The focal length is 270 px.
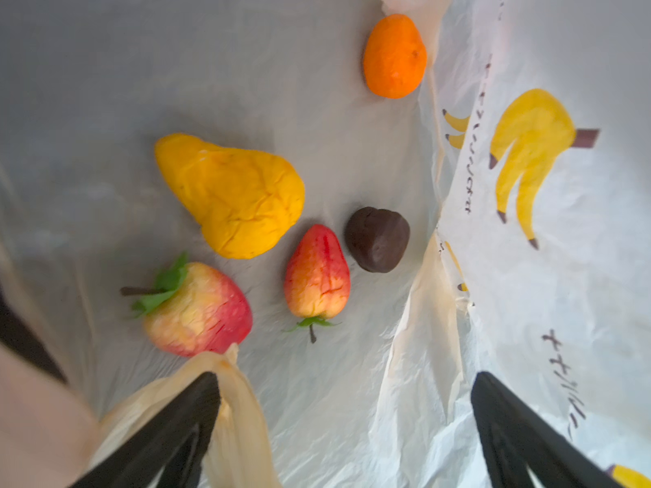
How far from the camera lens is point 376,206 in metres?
0.280

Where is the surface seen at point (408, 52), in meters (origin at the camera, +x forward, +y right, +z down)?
(0.213, 0.068, -0.145)

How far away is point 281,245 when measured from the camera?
22.5cm

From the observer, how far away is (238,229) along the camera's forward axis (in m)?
0.149

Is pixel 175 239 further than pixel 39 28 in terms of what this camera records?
Yes

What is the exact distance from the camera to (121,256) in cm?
16.3

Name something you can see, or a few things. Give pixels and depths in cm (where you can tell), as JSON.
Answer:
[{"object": "orange fruit", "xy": [396, 55], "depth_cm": 21.1}, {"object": "bag", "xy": [592, 296]}]

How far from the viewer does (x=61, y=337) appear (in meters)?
0.156

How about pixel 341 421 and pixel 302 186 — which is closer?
pixel 302 186

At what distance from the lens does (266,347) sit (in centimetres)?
23.8

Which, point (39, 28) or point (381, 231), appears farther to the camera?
point (381, 231)

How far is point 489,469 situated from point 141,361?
0.635 ft

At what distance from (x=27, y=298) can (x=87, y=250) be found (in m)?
0.030

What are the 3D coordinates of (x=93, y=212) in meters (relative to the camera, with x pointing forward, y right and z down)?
(0.152, -0.120, -0.015)

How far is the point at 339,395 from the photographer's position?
1.030 ft

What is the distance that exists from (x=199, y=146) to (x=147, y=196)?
0.043 m

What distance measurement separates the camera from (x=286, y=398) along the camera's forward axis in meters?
0.265

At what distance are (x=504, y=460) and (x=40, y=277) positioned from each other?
0.210 m
